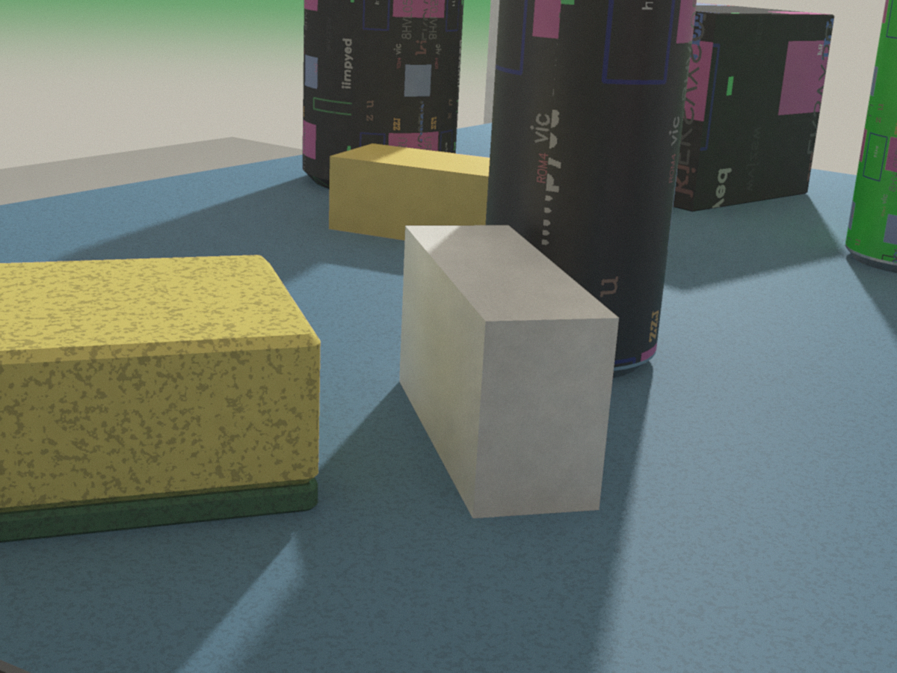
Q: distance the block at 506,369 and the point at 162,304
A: 7.4 centimetres.
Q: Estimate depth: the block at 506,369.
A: 23.2 centimetres.
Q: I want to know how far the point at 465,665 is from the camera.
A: 19.2 centimetres.
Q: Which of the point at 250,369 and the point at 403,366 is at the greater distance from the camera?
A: The point at 403,366.
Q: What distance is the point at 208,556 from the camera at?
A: 22.2 centimetres.
